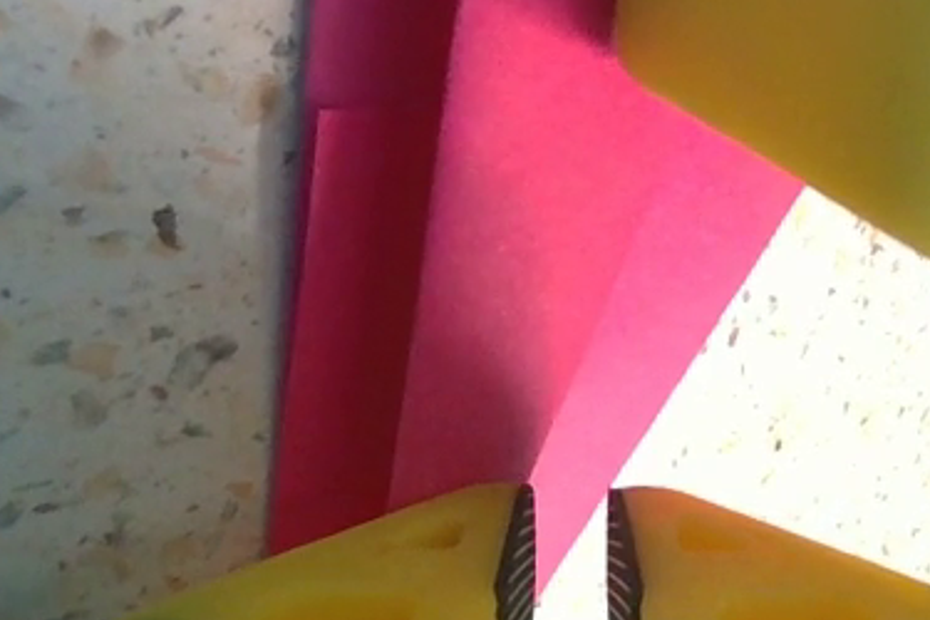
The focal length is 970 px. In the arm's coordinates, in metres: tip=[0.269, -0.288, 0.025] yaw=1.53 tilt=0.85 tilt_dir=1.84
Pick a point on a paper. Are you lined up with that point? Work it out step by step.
Paper: at (593, 226)
Going straight down, the gripper lands at: (478, 477)
Error right in the picture ~ 0.016 m
Error up in the picture ~ 0.025 m
Picture right, in the arm's axes = (cos(yaw), sin(yaw)) = (cos(1.53), sin(1.53)) = (0.041, 0.999)
Picture up, in the arm's axes = (-sin(yaw), cos(yaw)) = (-0.999, 0.041)
Move = error right * picture right + error up * picture up = 0.016 * (0.041, 0.999) + 0.025 * (-0.999, 0.041) = (-0.024, 0.017) m
Target = tip + move = (0.269, -0.288) + (-0.024, 0.017) = (0.245, -0.271) m
Length of the move = sqrt((-0.024)**2 + 0.017**2) = 0.029 m
Lined up (within 0.02 m)? 0.029 >= 0.02, so no
